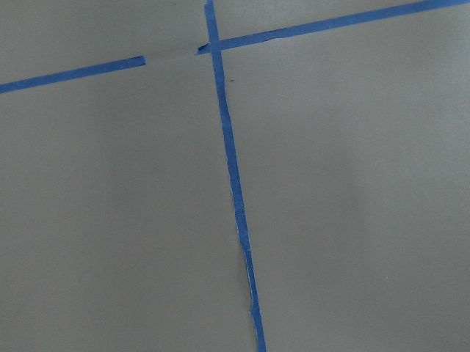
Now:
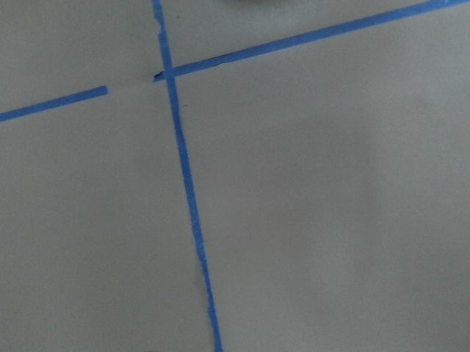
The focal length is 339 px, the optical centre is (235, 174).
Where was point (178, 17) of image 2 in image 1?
out of view
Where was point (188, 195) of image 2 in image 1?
[232, 178]
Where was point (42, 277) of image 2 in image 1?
[54, 269]
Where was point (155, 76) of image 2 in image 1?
[199, 48]
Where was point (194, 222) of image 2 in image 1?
[237, 208]
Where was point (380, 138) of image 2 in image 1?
[441, 122]
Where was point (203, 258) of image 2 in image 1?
[247, 249]
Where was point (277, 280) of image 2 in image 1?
[331, 274]
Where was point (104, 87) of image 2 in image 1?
[142, 57]
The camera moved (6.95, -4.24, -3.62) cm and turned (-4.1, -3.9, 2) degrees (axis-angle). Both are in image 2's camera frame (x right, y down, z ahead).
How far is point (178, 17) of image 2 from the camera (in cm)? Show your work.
Match in image 1: out of view, so can't triangulate
Depth by eye ≈ 36.5 cm
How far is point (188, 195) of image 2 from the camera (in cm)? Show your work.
Match in image 1: (232, 178)
Lens distortion: small
With the camera's turn undone = (232, 178) rotated by (4.1, 3.9, -2) degrees = (255, 153)
Shift in x = 255 - 188 = 67 px
Pixels from centre = 255 - 235 = 20 px
Depth = (focal length * move right - pixels from centre * move ahead) / shift = (339 * 6.95 - 20 * (-3.62)) / 67 = (2356.05 - (-72.4)) / 67 = 2428.45 / 67 = 36.2 cm
